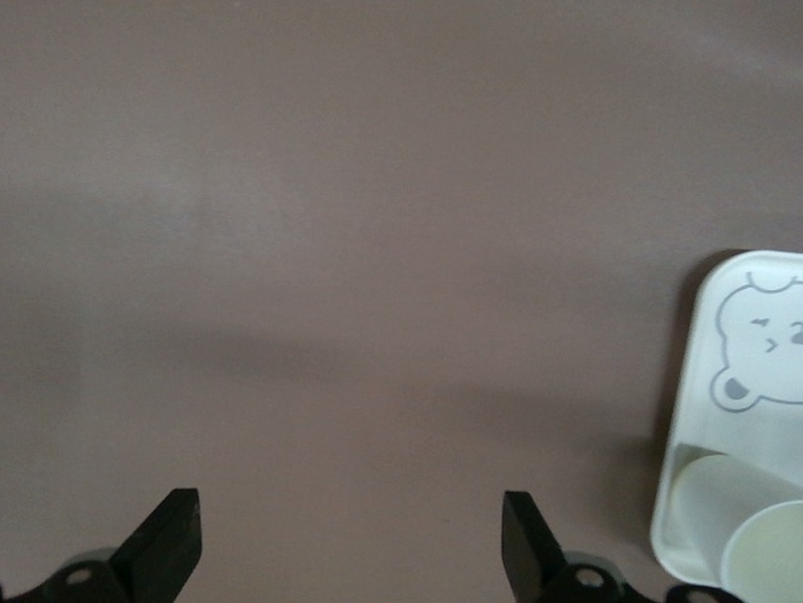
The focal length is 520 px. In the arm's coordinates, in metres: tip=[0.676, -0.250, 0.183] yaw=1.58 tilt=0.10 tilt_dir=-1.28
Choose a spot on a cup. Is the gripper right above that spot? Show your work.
Cup: pixel (740, 513)
Where the gripper would land: (394, 382)
Gap right in the picture ~ 0.185 m
Gap up in the picture ~ -0.052 m
Picture right, in the arm's axes = (cos(yaw), sin(yaw)) = (cos(1.58), sin(1.58)) = (-0.009, 1.000)
Picture up, in the arm's axes = (-sin(yaw), cos(yaw)) = (-1.000, -0.009)
Move = gap right * picture right + gap up * picture up = 0.185 * (-0.009, 1.000) + (-0.052) * (-1.000, -0.009) = (0.050, 0.185) m
Target = tip + move = (0.676, -0.250) + (0.050, 0.185) = (0.726, -0.065) m
Length of the move = sqrt(0.050**2 + 0.185**2) = 0.192 m
Lined up (within 0.02 m)? 0.192 >= 0.02, so no
